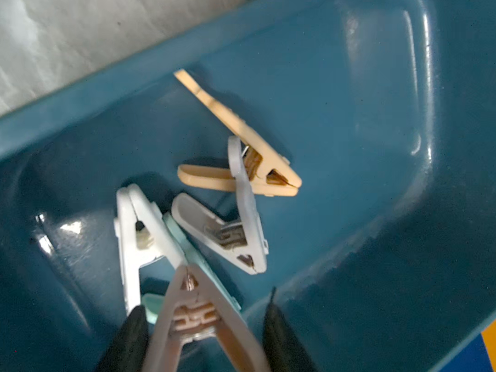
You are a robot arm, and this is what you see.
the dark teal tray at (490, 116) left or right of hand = right
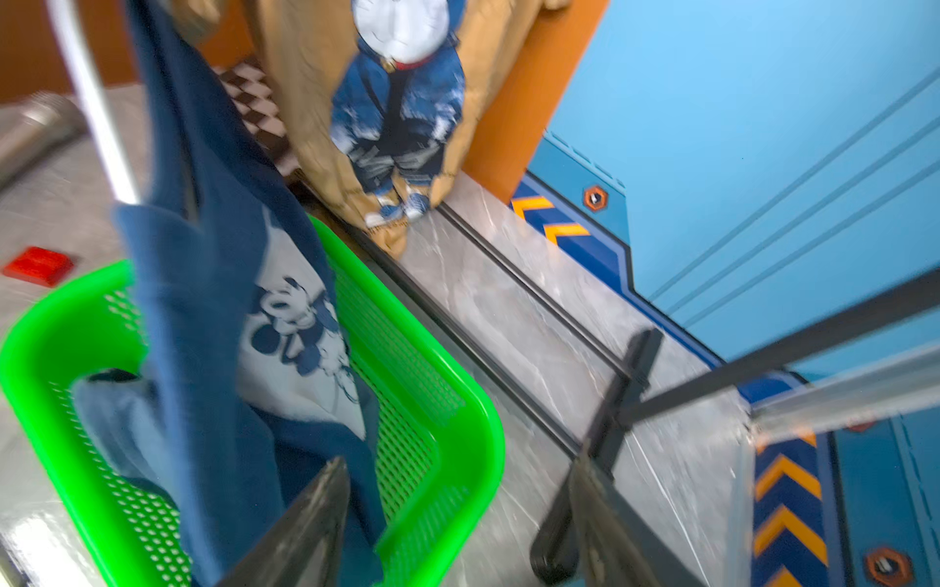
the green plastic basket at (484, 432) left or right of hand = right
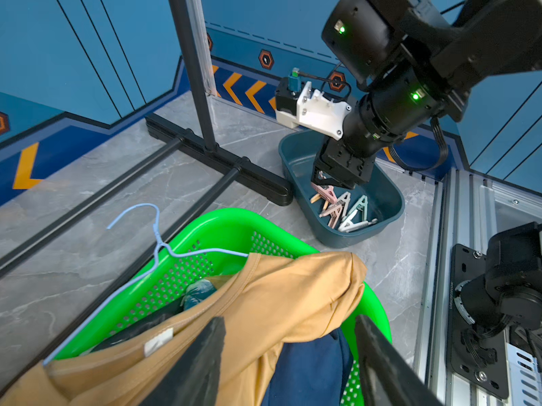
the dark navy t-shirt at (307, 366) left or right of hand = right
